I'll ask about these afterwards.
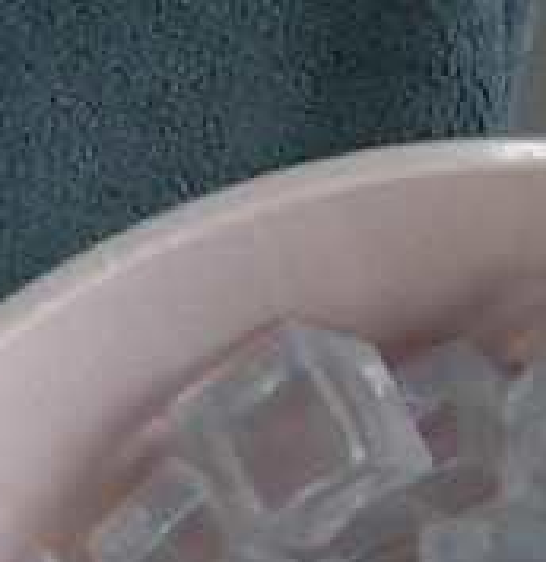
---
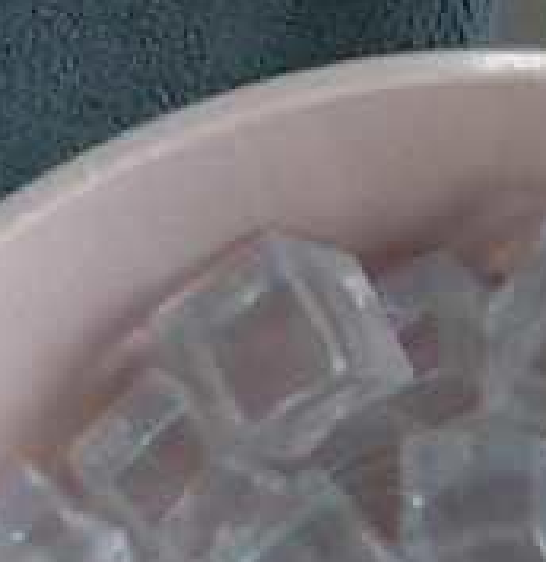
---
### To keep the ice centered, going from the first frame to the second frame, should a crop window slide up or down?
Up.

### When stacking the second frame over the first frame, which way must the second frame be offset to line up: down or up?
Down.

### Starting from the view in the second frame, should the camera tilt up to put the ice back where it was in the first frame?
Yes.

